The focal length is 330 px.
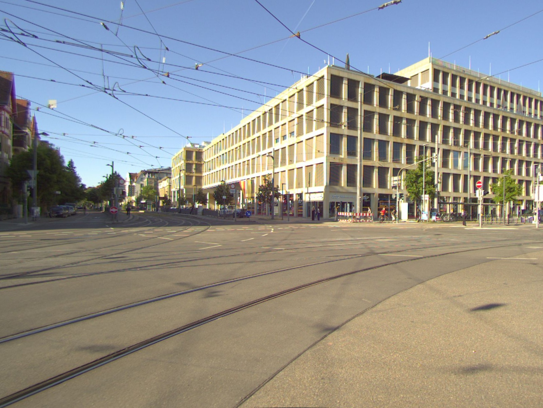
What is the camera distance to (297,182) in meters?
50.5

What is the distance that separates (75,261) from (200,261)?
2.94 m

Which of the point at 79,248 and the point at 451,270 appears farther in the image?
the point at 79,248

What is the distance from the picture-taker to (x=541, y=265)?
844cm

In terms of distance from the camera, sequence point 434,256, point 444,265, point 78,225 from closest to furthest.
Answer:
point 444,265 → point 434,256 → point 78,225

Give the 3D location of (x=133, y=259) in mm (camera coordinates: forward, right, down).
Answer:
(8710, -3464, 1355)

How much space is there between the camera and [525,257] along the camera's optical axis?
9507 mm

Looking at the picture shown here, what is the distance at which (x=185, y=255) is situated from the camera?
31.2 ft

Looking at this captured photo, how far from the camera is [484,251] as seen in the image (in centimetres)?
1063

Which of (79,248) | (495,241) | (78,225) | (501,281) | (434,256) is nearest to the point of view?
(501,281)

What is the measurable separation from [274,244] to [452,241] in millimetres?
8159

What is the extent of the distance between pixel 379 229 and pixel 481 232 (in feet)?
19.7

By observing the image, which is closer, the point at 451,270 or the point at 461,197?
the point at 451,270

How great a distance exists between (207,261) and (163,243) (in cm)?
462

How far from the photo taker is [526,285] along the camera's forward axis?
242 inches

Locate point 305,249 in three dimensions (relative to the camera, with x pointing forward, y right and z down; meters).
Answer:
(10.88, 1.14, 1.43)

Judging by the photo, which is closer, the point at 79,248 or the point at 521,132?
the point at 79,248

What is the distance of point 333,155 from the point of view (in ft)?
143

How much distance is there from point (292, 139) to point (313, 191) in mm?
9785

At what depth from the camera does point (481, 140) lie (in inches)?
2245

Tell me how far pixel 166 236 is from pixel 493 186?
54.0 meters

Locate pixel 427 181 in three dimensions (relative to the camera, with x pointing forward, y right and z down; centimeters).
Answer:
(4143, 1995, -284)

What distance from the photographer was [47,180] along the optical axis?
166ft
